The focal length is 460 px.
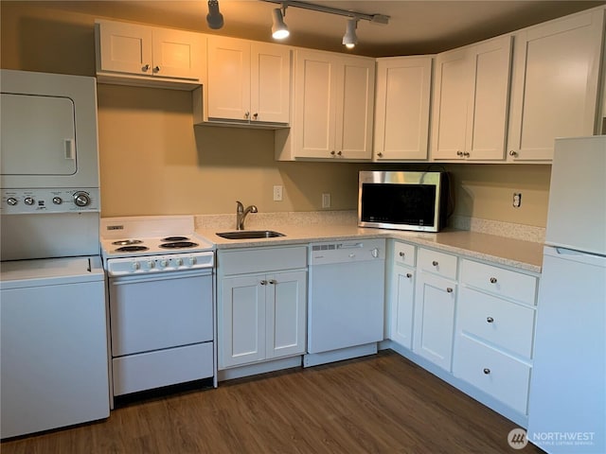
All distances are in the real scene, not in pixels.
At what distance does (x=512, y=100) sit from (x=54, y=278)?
8.78ft

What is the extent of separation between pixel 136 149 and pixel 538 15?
263 centimetres

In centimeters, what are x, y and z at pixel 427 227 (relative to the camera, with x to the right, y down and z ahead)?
(88, 0, 321)

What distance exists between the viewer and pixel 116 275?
8.01 ft

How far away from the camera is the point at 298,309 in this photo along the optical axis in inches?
117

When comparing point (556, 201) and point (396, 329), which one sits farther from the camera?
point (396, 329)

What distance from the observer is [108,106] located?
2900 millimetres

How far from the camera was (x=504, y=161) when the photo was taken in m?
2.77

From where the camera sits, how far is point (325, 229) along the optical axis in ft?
11.0

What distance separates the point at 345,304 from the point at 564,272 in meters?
1.44

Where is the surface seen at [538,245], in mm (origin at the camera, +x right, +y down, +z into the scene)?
(1447, 114, 2805)

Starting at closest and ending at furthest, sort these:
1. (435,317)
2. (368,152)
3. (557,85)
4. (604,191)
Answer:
(604,191), (557,85), (435,317), (368,152)

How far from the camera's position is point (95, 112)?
2.47 m

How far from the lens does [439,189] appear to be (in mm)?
3168

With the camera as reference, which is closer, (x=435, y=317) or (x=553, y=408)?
(x=553, y=408)

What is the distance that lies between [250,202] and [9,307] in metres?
1.72

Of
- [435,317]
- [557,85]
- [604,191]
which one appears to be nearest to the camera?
[604,191]

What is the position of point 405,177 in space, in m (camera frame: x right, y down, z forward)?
(0.74, -0.36, 3.26)

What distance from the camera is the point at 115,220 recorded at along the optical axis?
9.66 feet

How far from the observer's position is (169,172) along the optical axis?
313 cm

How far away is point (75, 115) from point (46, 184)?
393 mm

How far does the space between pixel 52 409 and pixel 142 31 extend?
212 centimetres

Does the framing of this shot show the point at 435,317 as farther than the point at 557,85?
Yes
